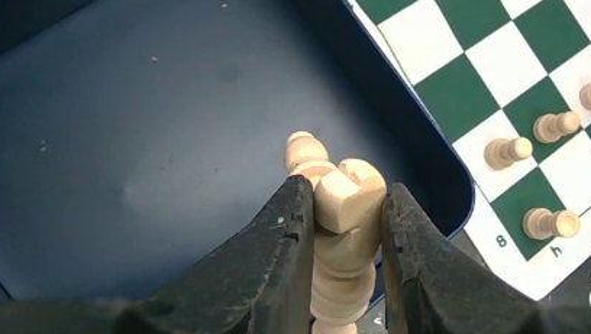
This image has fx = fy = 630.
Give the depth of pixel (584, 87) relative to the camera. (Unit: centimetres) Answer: ~34.0 centimeters.
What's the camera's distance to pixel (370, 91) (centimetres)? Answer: ~30.6 centimeters.
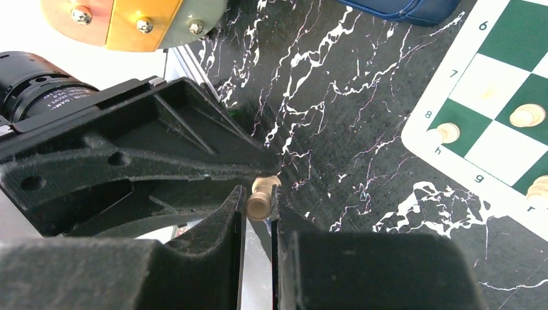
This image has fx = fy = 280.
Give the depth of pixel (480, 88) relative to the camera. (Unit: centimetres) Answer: ~21.0 centimeters.
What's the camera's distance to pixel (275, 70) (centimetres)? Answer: ~39.6 centimeters.
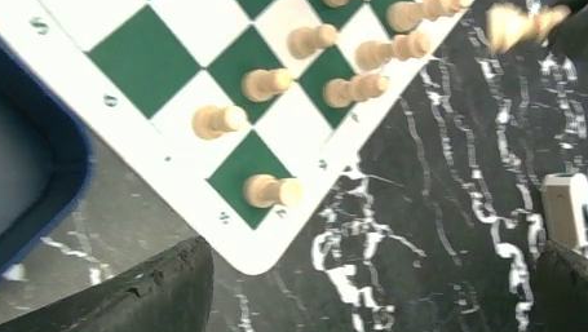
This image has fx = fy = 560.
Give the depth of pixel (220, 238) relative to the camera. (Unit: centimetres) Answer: ~27.6 centimeters.
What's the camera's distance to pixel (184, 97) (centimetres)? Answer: ~26.7 centimeters.
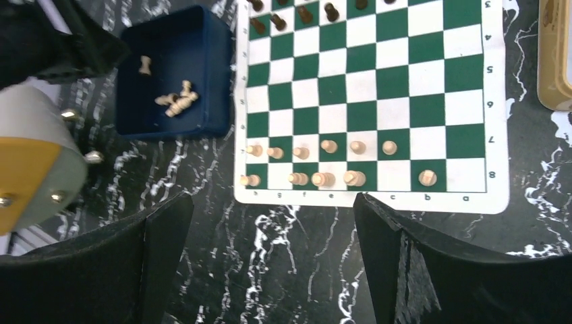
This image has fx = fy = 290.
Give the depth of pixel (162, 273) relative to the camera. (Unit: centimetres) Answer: ~11.5 centimeters.
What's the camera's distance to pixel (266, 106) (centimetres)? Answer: ~41.9 centimeters.
